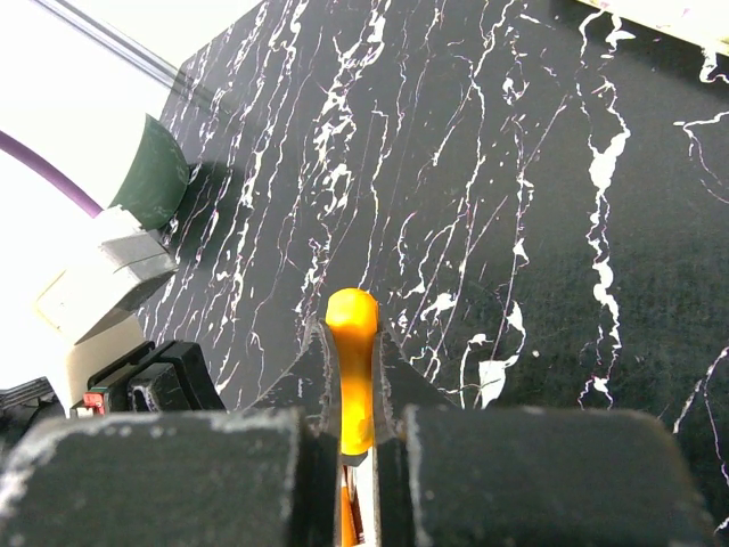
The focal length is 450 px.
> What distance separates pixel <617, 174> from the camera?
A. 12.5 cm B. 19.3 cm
B.
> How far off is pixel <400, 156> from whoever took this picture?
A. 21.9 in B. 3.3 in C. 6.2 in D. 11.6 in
D.
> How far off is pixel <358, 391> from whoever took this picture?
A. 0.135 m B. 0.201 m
A.
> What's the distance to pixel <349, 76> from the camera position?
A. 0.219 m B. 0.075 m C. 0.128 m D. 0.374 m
D.
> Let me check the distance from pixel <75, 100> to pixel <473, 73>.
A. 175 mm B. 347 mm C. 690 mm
C.
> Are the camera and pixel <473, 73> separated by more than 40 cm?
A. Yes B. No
B.
